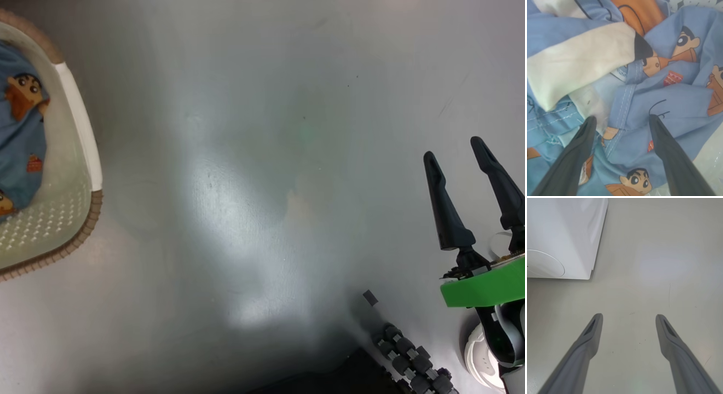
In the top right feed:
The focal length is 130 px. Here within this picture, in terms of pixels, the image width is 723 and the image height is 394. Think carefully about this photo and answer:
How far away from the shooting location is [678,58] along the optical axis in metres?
0.120

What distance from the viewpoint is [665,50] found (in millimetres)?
121

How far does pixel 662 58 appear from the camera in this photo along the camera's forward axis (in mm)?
117

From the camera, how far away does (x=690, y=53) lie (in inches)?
4.63

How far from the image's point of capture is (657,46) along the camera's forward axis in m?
0.120

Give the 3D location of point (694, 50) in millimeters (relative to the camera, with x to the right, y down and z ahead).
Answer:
(63, -43, 117)

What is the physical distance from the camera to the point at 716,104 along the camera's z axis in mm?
114

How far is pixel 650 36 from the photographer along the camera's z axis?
0.119 metres

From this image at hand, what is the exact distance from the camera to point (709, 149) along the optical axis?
14.2cm

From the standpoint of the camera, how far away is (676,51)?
11.9cm
